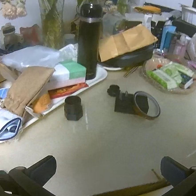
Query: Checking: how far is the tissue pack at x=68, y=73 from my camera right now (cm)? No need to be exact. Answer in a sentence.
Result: From where the picture was taken, the tissue pack at x=68, y=73 is about 43 cm away.
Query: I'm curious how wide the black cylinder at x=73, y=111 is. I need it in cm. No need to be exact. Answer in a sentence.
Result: The estimated width of the black cylinder at x=73, y=111 is 4 cm.
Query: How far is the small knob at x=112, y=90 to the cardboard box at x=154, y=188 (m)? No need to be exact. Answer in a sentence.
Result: From the small knob at x=112, y=90 to the cardboard box at x=154, y=188 it is 0.31 m.
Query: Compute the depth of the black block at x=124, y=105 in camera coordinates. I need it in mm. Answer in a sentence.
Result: The z-distance from the camera to the black block at x=124, y=105 is 410 mm.
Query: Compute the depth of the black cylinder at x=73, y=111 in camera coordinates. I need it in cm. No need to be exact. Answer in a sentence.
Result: From where the picture was taken, the black cylinder at x=73, y=111 is about 37 cm away.
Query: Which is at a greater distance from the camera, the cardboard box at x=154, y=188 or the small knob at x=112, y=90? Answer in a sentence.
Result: Of the cardboard box at x=154, y=188 and the small knob at x=112, y=90, the camera is farther from the small knob.
